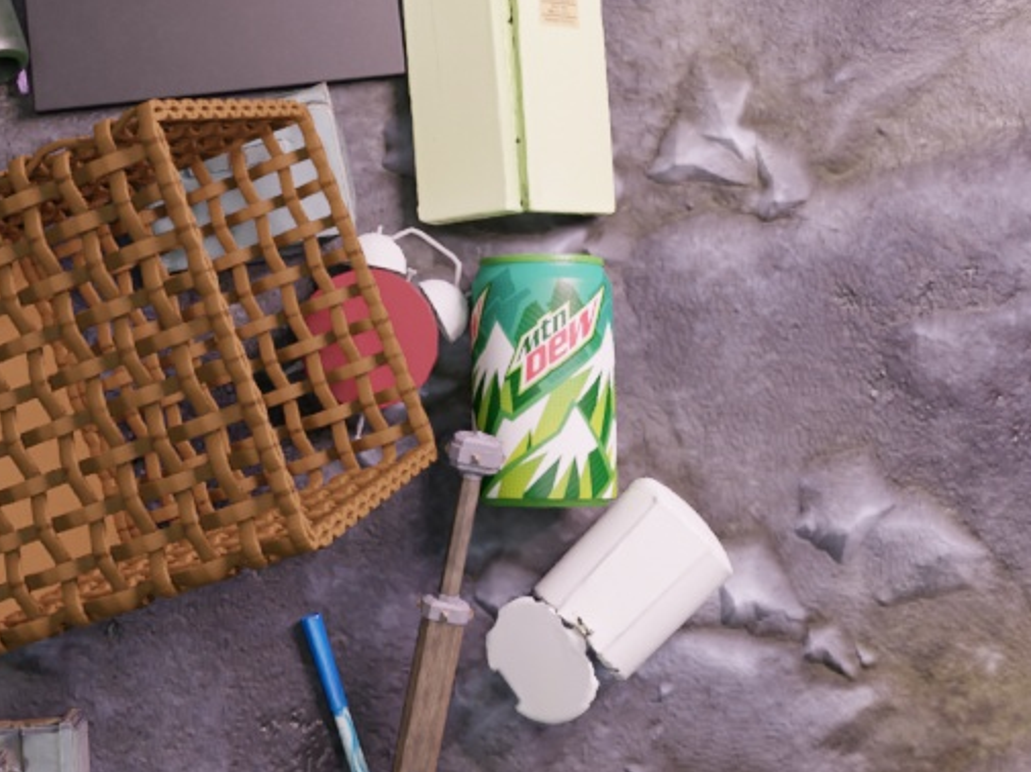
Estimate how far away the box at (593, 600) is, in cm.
108.3
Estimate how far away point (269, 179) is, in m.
1.115
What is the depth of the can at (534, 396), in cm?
110.3
